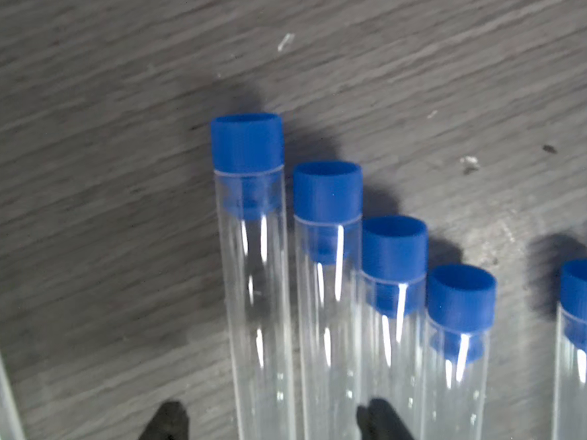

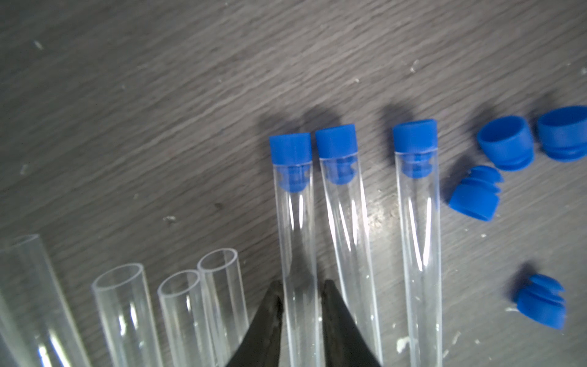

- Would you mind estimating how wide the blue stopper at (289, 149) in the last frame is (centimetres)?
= 1.4
